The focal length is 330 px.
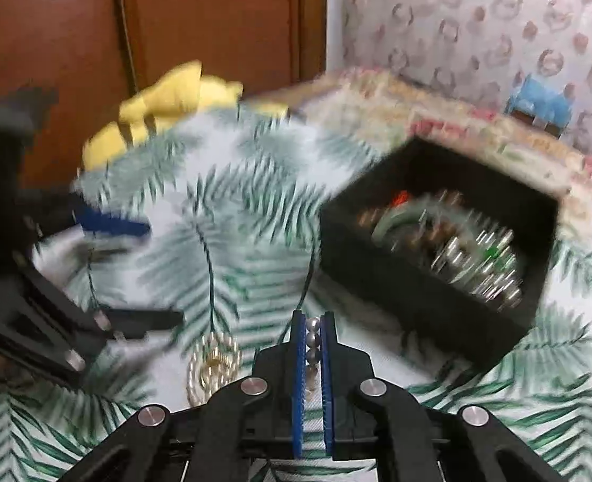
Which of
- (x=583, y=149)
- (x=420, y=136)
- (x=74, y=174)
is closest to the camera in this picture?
(x=420, y=136)

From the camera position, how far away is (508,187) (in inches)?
8.09

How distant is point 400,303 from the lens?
174 millimetres

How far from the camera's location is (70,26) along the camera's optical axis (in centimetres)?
57.0

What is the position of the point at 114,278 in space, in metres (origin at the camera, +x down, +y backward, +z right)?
(0.029, -0.223, -0.140)

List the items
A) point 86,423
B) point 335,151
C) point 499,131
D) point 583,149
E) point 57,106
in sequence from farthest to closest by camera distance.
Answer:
point 583,149 > point 499,131 > point 57,106 > point 335,151 > point 86,423

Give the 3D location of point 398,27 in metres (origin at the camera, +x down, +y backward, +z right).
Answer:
(-1.348, -1.676, 0.628)

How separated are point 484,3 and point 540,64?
0.464m

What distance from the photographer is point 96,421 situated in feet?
0.480

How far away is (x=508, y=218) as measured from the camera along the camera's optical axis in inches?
8.44

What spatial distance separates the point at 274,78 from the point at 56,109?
84.4 centimetres

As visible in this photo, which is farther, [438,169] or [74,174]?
[74,174]

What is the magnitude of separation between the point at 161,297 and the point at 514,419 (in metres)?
0.235

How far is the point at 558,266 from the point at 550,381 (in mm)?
107

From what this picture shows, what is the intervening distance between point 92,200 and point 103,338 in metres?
0.228

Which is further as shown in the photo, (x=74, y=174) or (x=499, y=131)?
(x=499, y=131)

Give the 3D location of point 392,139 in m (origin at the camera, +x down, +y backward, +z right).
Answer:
(-0.309, -0.932, 0.289)

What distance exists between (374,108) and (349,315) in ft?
3.553

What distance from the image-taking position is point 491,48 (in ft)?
4.544

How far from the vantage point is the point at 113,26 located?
668 millimetres

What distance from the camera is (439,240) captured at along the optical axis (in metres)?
0.203

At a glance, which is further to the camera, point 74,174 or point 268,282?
point 74,174

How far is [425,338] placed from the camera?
17.7 cm
